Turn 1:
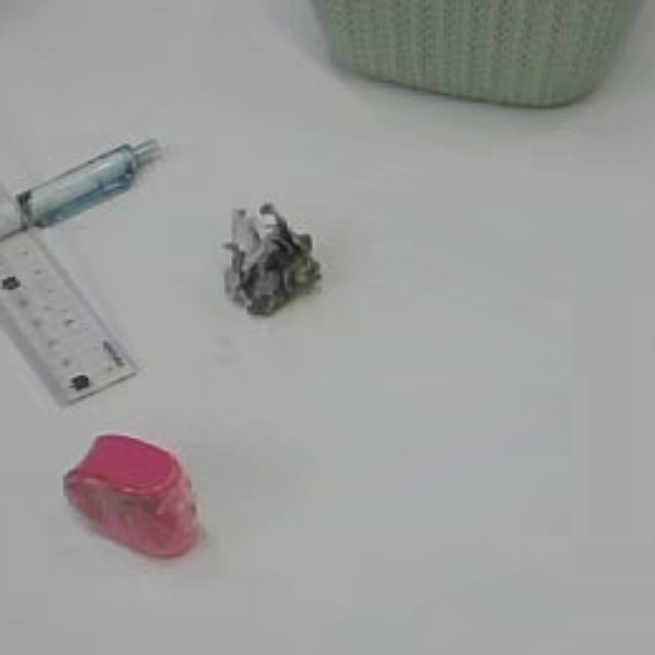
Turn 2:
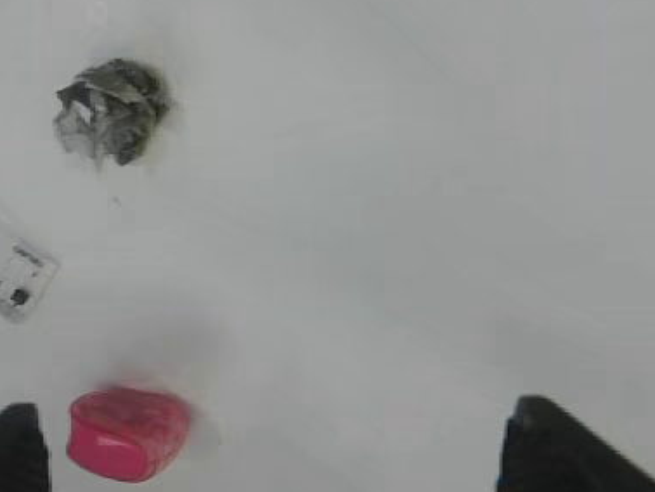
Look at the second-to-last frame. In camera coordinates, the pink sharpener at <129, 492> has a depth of 36.1 cm.
